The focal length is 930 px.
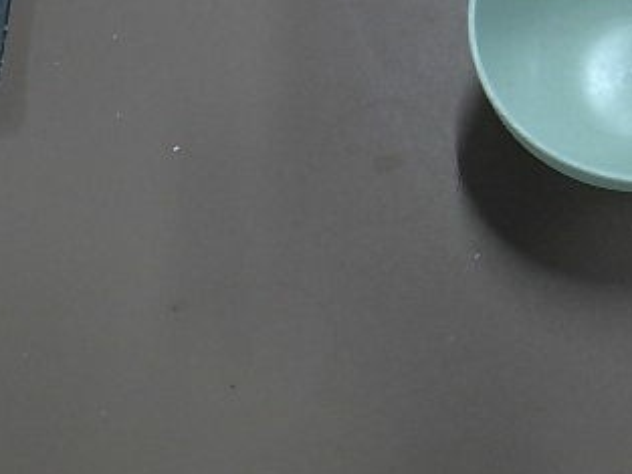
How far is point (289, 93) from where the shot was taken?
430 mm

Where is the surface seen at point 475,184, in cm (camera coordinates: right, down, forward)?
(6.8, -2.2, 40.3)

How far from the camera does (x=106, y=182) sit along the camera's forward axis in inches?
17.05

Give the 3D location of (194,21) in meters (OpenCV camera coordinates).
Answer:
(-0.057, -0.102, 0.449)

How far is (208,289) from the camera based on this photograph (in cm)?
40.9

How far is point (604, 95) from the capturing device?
396mm

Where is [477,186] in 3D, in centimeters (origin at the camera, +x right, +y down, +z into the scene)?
(6.9, -2.1, 40.2)

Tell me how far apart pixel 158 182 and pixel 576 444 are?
0.214 meters

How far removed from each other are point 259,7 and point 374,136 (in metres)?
0.087

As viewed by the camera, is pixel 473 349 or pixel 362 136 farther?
pixel 362 136

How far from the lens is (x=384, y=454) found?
375 mm

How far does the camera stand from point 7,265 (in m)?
0.430

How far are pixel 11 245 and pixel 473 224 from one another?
212mm

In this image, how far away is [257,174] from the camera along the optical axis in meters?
0.421

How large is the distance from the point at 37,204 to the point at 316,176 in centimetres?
13.2

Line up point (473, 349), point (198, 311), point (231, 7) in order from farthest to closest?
point (231, 7)
point (198, 311)
point (473, 349)

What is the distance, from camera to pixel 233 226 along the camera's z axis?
41.6cm

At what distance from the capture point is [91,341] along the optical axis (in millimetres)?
412

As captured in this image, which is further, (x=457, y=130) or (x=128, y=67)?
(x=128, y=67)

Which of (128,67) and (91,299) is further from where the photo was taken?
(128,67)

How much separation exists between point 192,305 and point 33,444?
0.093 m

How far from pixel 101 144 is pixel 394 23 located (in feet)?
0.479

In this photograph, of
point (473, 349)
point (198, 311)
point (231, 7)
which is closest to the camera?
point (473, 349)
